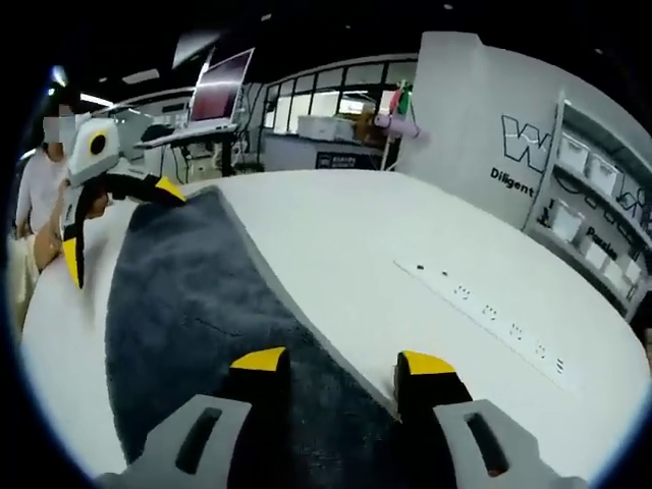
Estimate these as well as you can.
Less than 0.32 m between the lens and the surface at (479, 343)?
yes
camera to the surface at (408, 98) distance pls
[metres] Digits only.
1.73
Quick one: the surface at (363, 436) or the surface at (410, 76), which is farther out from the camera?
surface at (410, 76)
depth of the surface at (398, 166)
[metres] Digits only.
2.36
Looking at this photo, is the surface at (329, 340) or the surface at (473, 114) farther from where the picture was taken?
surface at (473, 114)
What's the length of the vector from the surface at (410, 76) to the surface at (479, 343), in metres? Digits only.
3.80
Tell me how far it is between the surface at (408, 98) and the surface at (329, 340). [metres] Digits only.
2.43
